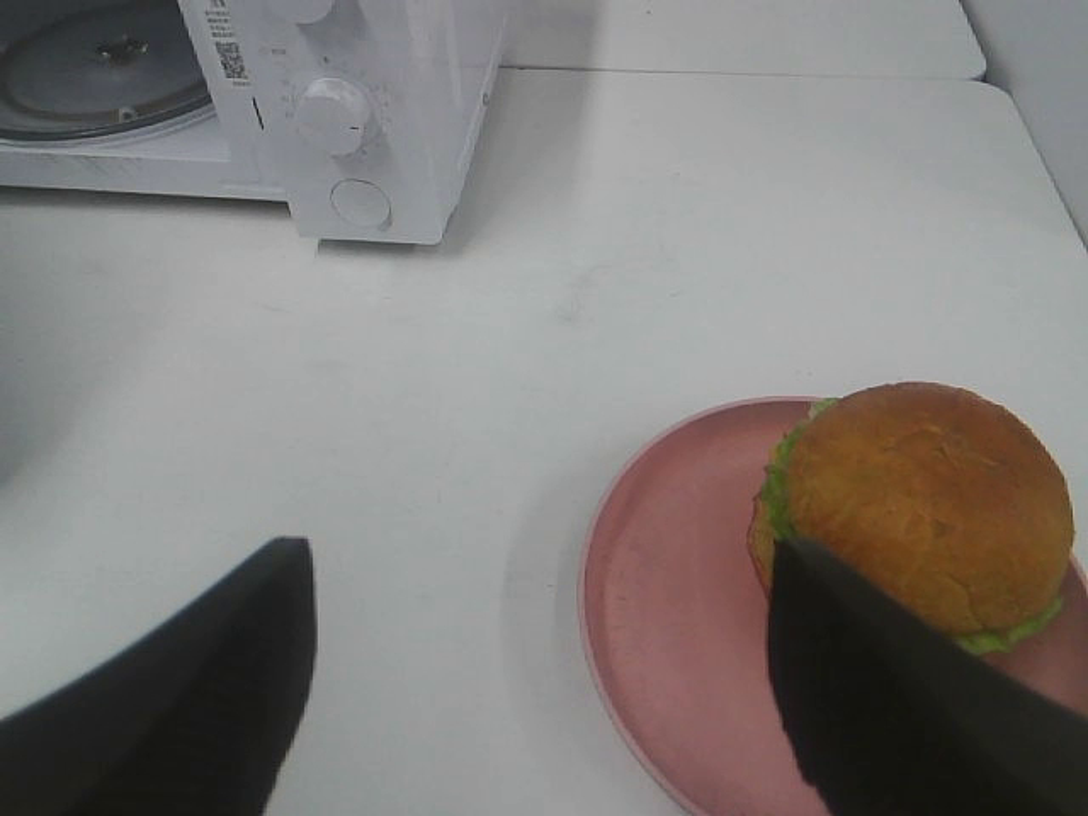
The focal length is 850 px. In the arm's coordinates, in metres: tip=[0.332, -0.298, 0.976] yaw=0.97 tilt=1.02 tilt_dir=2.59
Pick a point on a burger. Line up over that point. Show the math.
Burger: at (927, 512)
Where the gripper would land: below the image
Error right in the image ≈ 0.126 m
Error up in the image ≈ 0.095 m
Image right, in the arm's axes = (cos(yaw), sin(yaw)) = (cos(0.97), sin(0.97)) = (0.565, 0.825)
Image up, in the arm's axes = (-sin(yaw), cos(yaw)) = (-0.825, 0.565)
Move = error right × image right + error up × image up = 0.126 × (0.565, 0.825) + 0.095 × (-0.825, 0.565) = (-0.007, 0.158) m
Goal = tip + move = (0.332, -0.298) + (-0.007, 0.158) = (0.325, -0.140) m
Length of the move = √((-0.007)² + 0.158²) = 0.158 m
Lined up before the move (within 0.02 m)? 0.158 ≥ 0.02, so no
